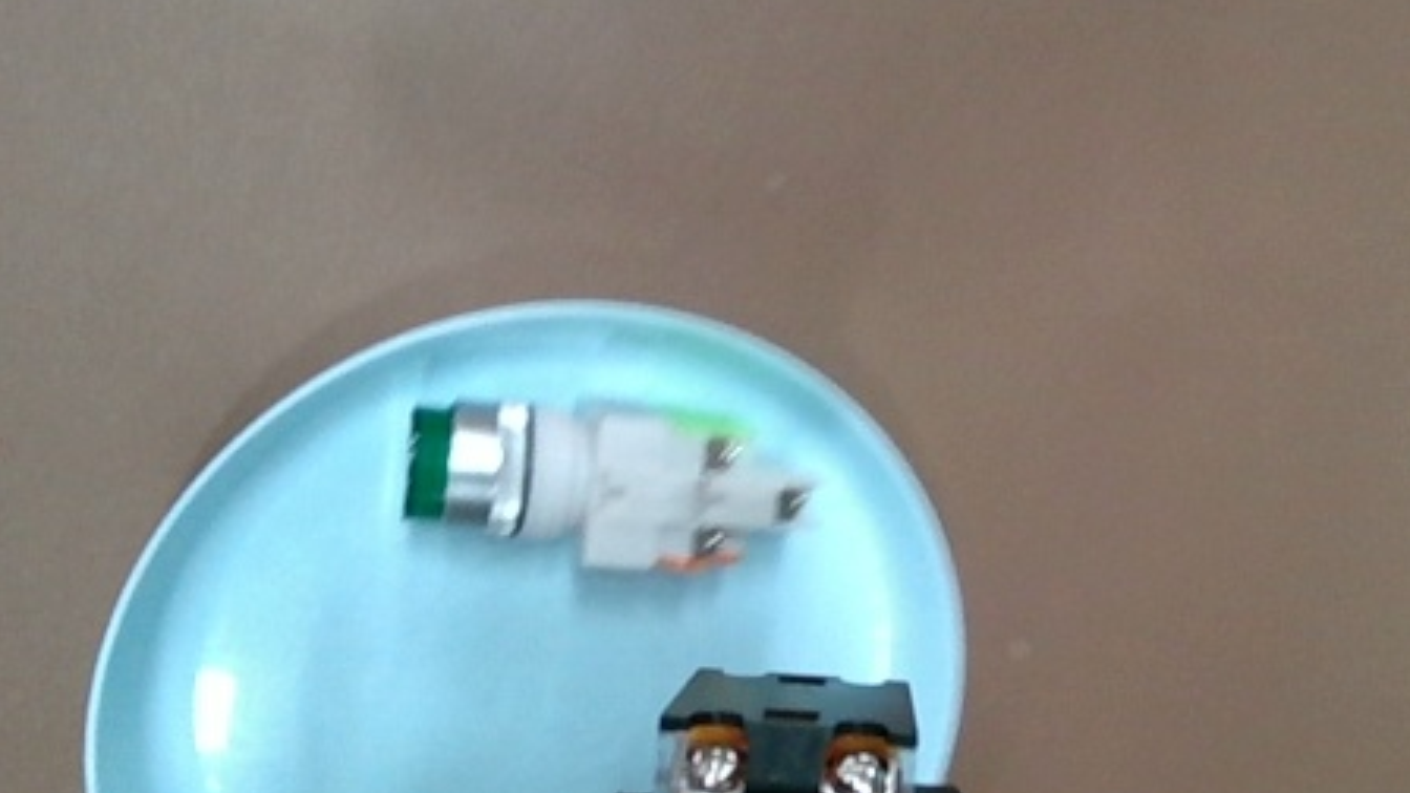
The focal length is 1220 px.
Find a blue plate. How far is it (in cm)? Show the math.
Position in the image: (369, 719)
Edge pixels: (89, 792), (903, 462)
Apparent span = √((903 − 89)² + (792 − 462)²) = 878 px
Physical span ≈ 17.9 cm
Distance from the camera = focal length × physical span / apparent span = 1220 × 17.9 / 878 = 24.9 cm
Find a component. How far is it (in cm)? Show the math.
Position in the image: (665, 489)
Edge pixels: (411, 477), (806, 499)
Apparent span = √((806 − 411)² + (499 − 477)²) = 396 px
Physical span ≈ 8.0 cm
Distance from the camera = focal length × physical span / apparent span = 1220 × 8.0 / 396 = 24.6 cm
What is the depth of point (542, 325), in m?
0.256
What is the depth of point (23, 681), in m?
0.242
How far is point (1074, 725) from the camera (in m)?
0.341
